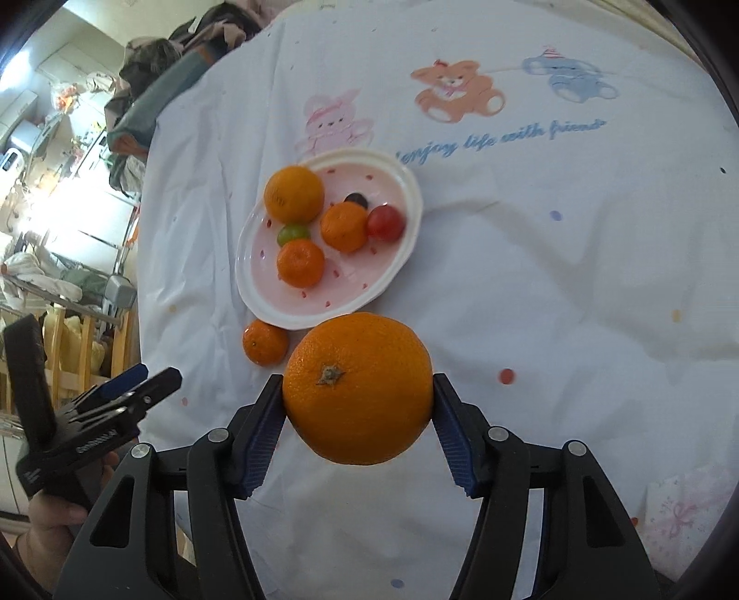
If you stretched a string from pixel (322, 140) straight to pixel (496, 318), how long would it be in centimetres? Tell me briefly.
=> Roughly 29.3 centimetres in a straight line.
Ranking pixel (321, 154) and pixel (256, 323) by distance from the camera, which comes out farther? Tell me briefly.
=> Looks like pixel (321, 154).
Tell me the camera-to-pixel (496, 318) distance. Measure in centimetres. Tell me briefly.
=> About 18.1 centimetres from the camera.
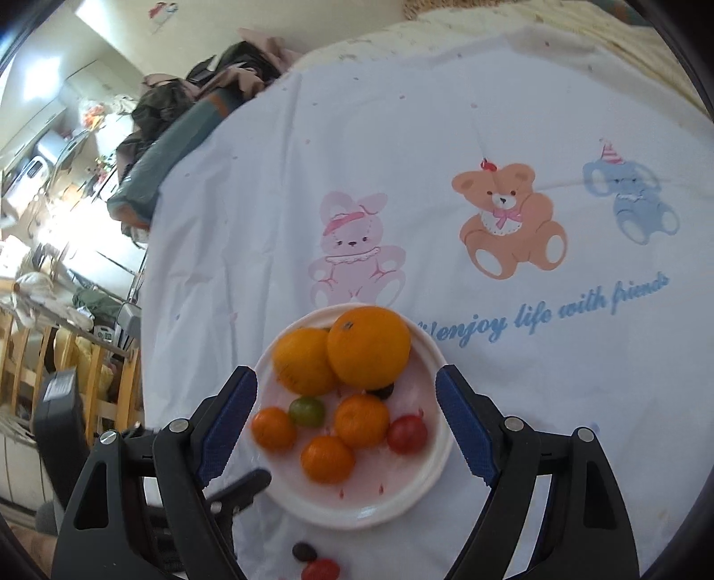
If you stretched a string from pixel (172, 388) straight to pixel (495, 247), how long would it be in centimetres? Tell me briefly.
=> Roughly 41.4 centimetres in a straight line.
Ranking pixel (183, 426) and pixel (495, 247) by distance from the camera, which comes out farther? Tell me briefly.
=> Looks like pixel (495, 247).
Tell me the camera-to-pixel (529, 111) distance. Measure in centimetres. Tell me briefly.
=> About 24.1 centimetres from the camera.
